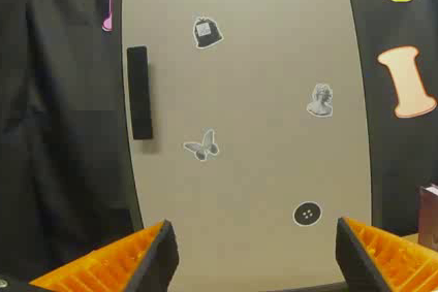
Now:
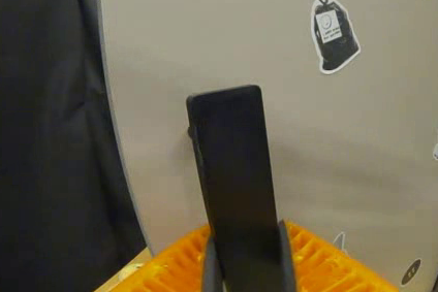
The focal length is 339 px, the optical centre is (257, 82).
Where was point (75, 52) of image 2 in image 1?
[26, 64]
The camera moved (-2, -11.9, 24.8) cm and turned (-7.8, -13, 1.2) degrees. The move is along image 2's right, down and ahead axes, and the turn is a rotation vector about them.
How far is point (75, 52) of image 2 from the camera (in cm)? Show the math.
Same point in image 1: (26, 64)
Lens distortion: too large to triangulate
Depth ≈ 117.4 cm
